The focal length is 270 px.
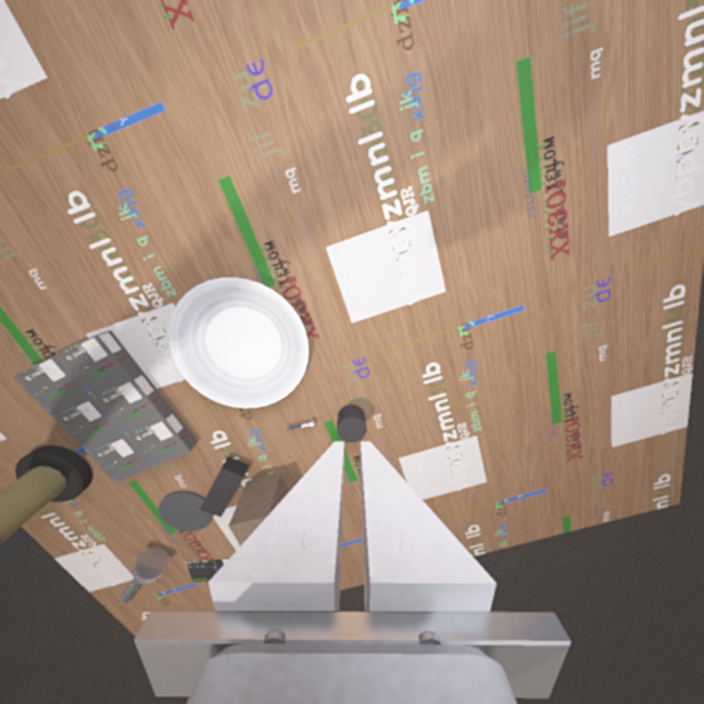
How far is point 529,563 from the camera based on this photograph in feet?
5.680

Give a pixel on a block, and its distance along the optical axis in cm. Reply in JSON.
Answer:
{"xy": [224, 487], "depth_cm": 40.3}

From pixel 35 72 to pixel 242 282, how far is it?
0.262 meters

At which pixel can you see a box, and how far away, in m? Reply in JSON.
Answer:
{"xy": [257, 504], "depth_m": 0.380}

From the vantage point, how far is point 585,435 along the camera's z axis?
0.423m

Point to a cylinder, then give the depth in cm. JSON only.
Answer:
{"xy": [351, 424], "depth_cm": 36.5}

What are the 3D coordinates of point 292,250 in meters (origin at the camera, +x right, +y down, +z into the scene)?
(-0.070, -0.119, 0.322)

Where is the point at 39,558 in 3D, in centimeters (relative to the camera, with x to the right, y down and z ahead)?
(-180.4, 119.4, 158.6)

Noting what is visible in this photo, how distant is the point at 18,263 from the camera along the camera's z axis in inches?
12.49

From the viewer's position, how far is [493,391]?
39.2cm

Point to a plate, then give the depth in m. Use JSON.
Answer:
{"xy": [238, 342], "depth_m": 0.353}

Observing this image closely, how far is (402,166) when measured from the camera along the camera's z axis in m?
0.297

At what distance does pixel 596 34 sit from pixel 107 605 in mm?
1083

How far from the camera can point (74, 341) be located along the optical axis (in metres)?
0.350

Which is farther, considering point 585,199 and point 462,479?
point 462,479

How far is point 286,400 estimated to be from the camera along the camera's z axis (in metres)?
0.387

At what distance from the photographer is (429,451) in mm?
424

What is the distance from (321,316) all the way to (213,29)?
0.286 meters

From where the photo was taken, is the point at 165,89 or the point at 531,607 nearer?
the point at 165,89

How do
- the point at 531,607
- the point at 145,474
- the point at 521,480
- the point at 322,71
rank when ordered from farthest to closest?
the point at 531,607 > the point at 521,480 > the point at 145,474 > the point at 322,71

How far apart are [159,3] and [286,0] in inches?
4.51

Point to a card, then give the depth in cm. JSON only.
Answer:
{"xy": [204, 568], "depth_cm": 49.4}

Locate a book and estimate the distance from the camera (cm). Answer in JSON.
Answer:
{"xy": [108, 406], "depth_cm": 35.8}
